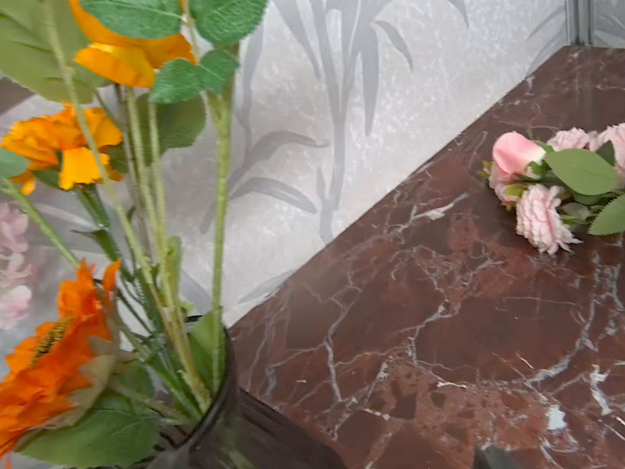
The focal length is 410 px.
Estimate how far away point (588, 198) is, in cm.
41.8
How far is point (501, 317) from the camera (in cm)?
43.5
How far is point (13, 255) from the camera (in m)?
0.383
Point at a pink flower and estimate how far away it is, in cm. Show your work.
Pixel: (540, 225)
Edges: (531, 186), (553, 253)
Size in the image = √((553 − 531)² + (253 − 186)²) = 71 px
True size ≈ 7.2 cm
Depth = focal length × true size ÷ size in the image = 410 × 7.2 ÷ 71 = 41.6 cm
